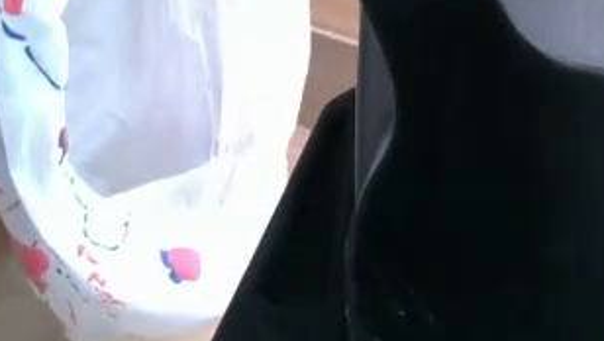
### How far away does pixel <104, 165> sit from the point where this was shot? Answer in a sentence.
As far as I can tell, pixel <104, 165> is 48.6 cm from the camera.

### Give me the range from the camera to pixel <267, 20>. Answer in a sentence.
As far as I can tell, pixel <267, 20> is 42.9 cm from the camera.

### Given pixel <4, 4> and pixel <189, 108>, return the one closer to the camera. Answer in a sentence.
Between pixel <4, 4> and pixel <189, 108>, the lens is nearest to pixel <4, 4>.

### Quick one: depth of pixel <91, 163>? Answer in a sentence.
In this image, the depth of pixel <91, 163> is roughly 47.0 cm.

### camera to pixel <171, 55> distance pls
Answer in a sentence.
The z-distance from the camera to pixel <171, 55> is 47.4 cm.

### So is pixel <159, 249> further from the camera than 23 cm, would you say? Answer yes or no.
Yes.

